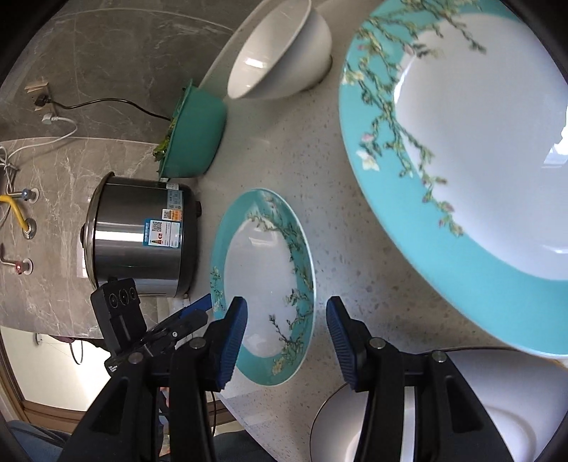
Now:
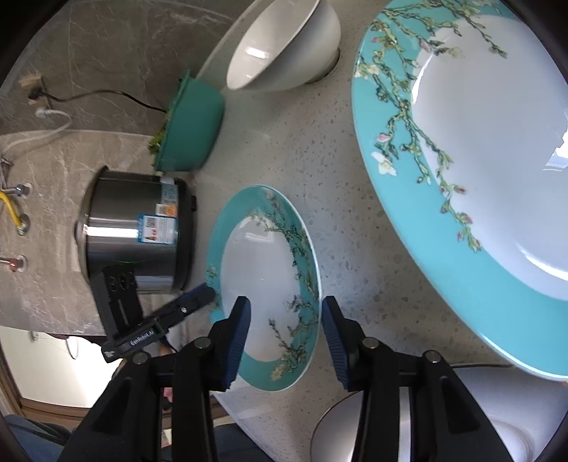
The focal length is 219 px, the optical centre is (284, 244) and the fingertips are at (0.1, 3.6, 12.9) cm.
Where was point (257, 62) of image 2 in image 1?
[255, 72]
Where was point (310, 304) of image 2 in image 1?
[306, 296]
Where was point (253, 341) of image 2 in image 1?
[254, 338]
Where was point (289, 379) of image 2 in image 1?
[288, 371]
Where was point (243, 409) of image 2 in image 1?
[245, 408]
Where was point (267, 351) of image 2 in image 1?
[268, 346]
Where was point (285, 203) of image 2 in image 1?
[283, 204]
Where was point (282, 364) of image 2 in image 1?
[282, 358]
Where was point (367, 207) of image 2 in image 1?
[358, 203]
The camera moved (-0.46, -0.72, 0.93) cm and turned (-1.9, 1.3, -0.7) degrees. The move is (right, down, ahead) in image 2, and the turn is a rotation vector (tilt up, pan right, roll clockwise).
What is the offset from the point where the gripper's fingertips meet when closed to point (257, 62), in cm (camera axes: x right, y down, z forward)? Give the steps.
Same point in image 1: (255, 72)
Lens distortion: too large to triangulate
Depth: about 13.8 cm
Right of the camera: about -2.3 cm
Down from the camera: about -15.6 cm
From the fingertips = (right, down, depth) - fingertips = (-2.3, -15.6, 13.8) - (0.1, 3.6, 12.9) = (-2.4, -19.2, 0.9) cm
Between the fingers? no
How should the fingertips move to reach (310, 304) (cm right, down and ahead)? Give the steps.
Same point in image 1: (306, 296)
Lens distortion: small
With the camera's turn undone = (306, 296) rotated by (1.9, -1.3, 0.7) degrees = (300, 289)
Shift in y = 289 - 304 = -15 px
Pixels from centre = 289 - 244 = 45 px
Depth = (focal length * move down - pixels from centre * move ahead) / shift = (219 * (-0.72) - 45 * 0.93) / (-15) = (-157.68 - 41.85) / (-15) = -199.53 / (-15) = 13.3 cm
Right of the camera = (x - centre x) * depth / focal length = (310 - 284) * 13.3 / 219 = 1.6 cm
Down from the camera = (y - centre y) * depth / focal length = (304 - 244) * 13.3 / 219 = 3.6 cm
From the fingertips = (right, down, depth) - fingertips = (1.6, 3.6, 13.3) - (0.1, 3.6, 12.9) = (1.5, 0.0, 0.4) cm
Between the fingers? yes
